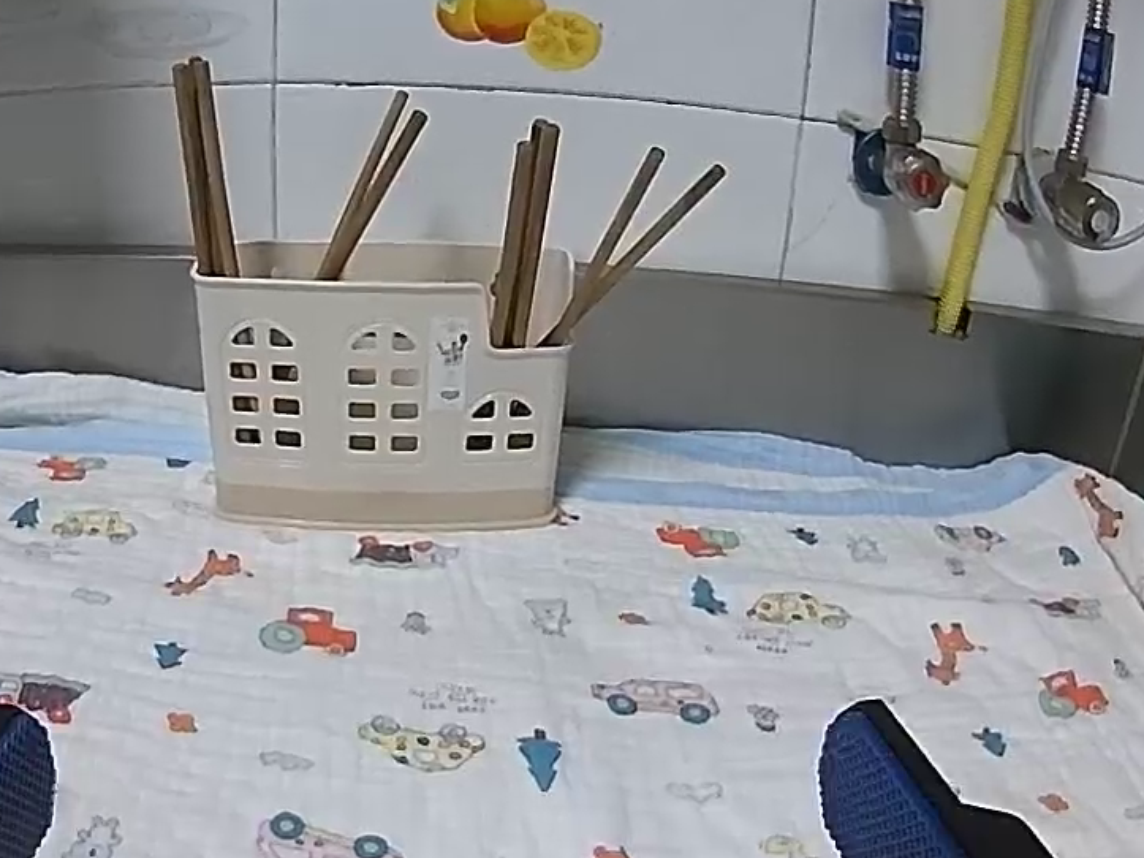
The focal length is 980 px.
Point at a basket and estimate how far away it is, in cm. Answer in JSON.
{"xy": [356, 398], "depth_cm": 50.2}
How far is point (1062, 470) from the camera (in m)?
0.545
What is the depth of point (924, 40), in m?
0.524
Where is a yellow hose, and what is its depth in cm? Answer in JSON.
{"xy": [981, 205], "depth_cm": 55.4}
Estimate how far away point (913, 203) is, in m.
0.508
